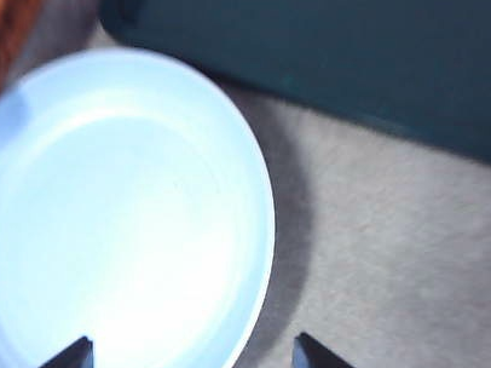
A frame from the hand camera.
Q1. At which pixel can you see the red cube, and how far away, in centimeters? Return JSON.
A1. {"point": null, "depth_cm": null}

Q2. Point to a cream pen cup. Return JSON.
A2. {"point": null}

